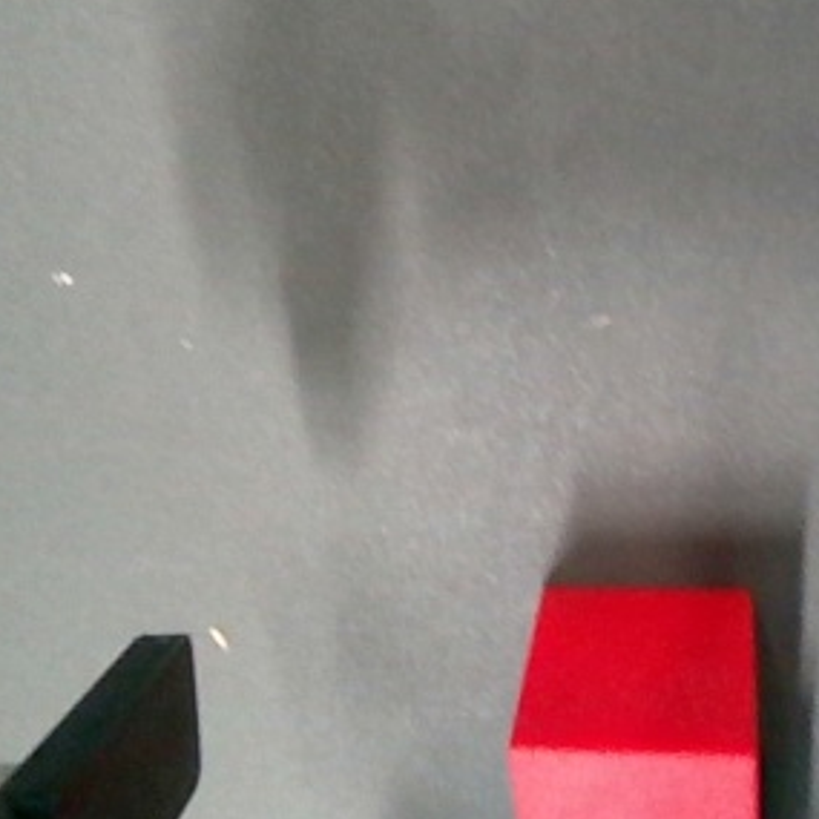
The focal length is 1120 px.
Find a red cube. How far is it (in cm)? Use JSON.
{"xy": [633, 751], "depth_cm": 15.0}
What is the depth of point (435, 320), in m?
0.164
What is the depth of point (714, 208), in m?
0.153
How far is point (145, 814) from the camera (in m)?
0.134
